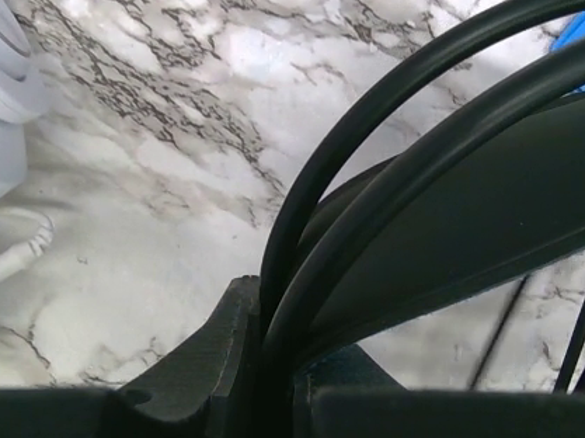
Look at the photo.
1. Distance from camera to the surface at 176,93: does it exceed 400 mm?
No.
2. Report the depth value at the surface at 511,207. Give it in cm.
8.9 cm.
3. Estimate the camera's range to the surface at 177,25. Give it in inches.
7.1 in.
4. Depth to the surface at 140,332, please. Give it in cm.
20.2 cm.
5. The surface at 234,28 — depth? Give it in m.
0.186 m.
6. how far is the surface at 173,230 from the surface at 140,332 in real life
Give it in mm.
40 mm.
